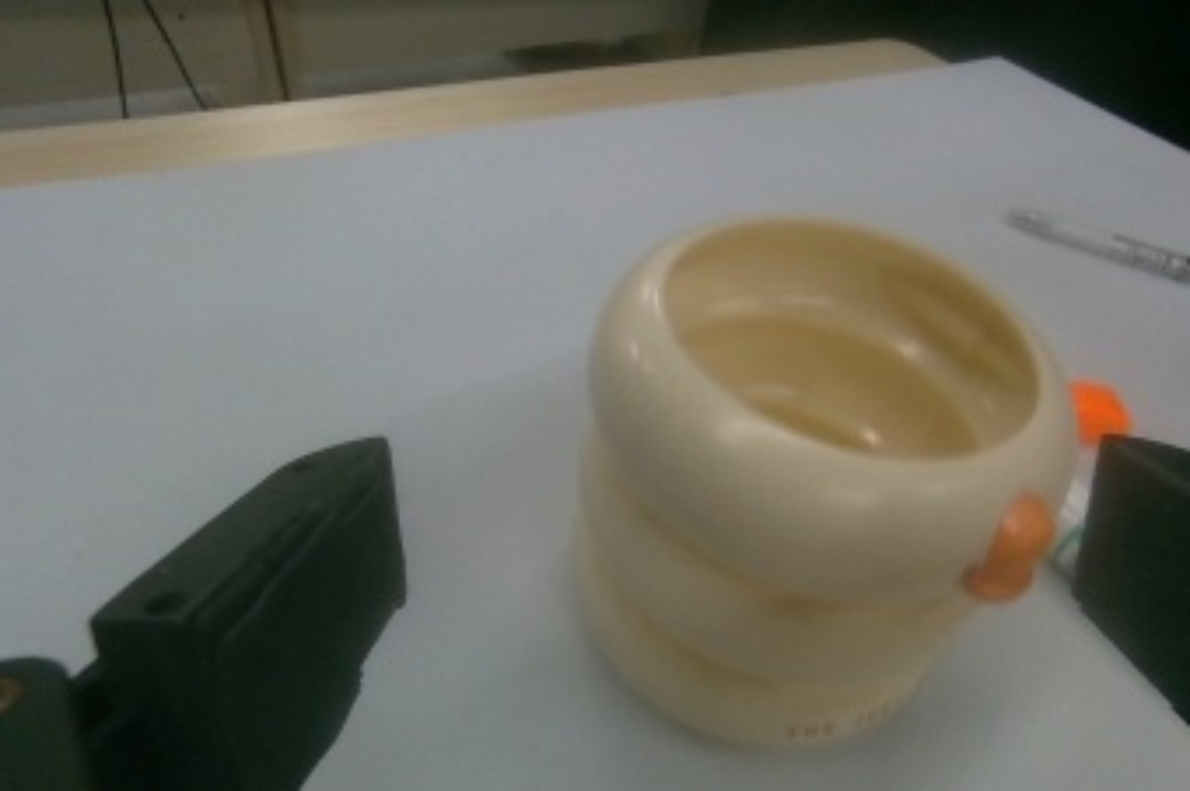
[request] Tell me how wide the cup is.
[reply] Approximately 3.8 inches.
